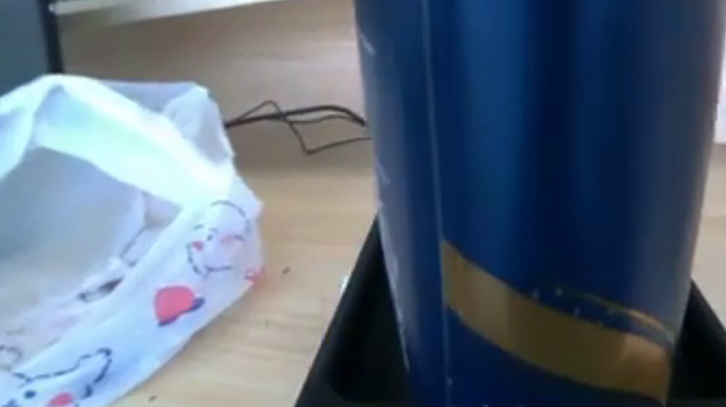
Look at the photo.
Give the depth of the spot at pixel (35, 11) relative to the camera. (Unit: meters) A rough figure will do. Answer in a sentence. -> That's 0.67 metres.
How far is the spot at pixel (141, 108) from me, looking through this camera (meters)? A rough figure will do. Answer in a sentence. -> It's roughly 0.57 metres from the lens.
The spot at pixel (104, 244) and the spot at pixel (291, 125): which one is nearer to the camera? Answer in a sentence. -> That would be the spot at pixel (104, 244).
At what distance from the camera does the spot at pixel (238, 52) appear (meters)? A rough figure will do. Tell me briefly. -> 0.88 metres or so.
Is the spot at pixel (108, 91) out past 1.5 metres from the camera? -> No.
Checking: how far is the spot at pixel (54, 382) from my camera right now (meters)? A rough figure will do. Tell me briefly. -> 0.44 metres, roughly.
